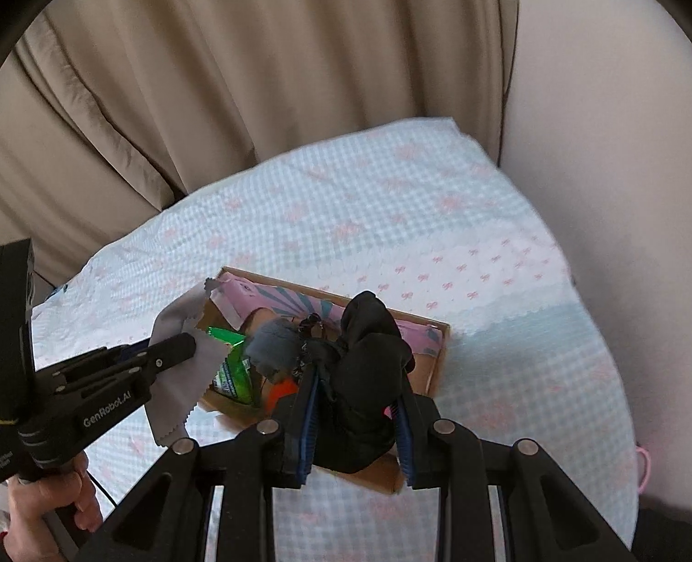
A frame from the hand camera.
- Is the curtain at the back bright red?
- No, the curtain is tan.
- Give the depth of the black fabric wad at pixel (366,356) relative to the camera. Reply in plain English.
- Depth: 10.0 cm.
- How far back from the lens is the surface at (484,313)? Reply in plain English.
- Roughly 34.4 cm.
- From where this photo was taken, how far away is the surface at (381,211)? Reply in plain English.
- The depth is 49.2 cm.
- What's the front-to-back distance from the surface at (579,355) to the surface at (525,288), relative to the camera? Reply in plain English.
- 7.2 cm more distance.
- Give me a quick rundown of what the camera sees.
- An open cardboard box holding mixed items sits on a surface covered with a pale blue and white patterned cloth, with a tan curtain and a plain wall behind. The gripper in front has a bunched black item between its jaws. At left, a hand holds another black gripper device with a crinkled grey piece at its tip.
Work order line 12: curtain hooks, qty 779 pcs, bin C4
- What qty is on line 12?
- 779 pcs
